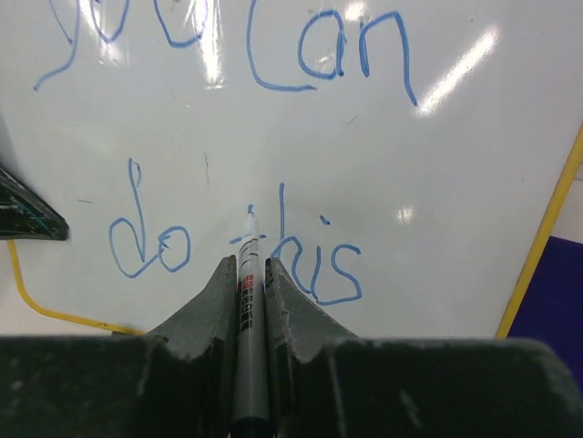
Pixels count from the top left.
- 10 cm — is pixel x=240, y=65 closer than that to the camera?
- no
- From where this photo was taken, how far away is pixel x=358, y=86?
- ~21 cm
- I want to know how far pixel x=306, y=53 is from the camera.
- ~21 cm
- Is pixel x=31, y=65 less than 10 cm out from the lens?
- no
- Between pixel x=306, y=53 and pixel x=31, y=65, what's the distance?
- ~17 cm
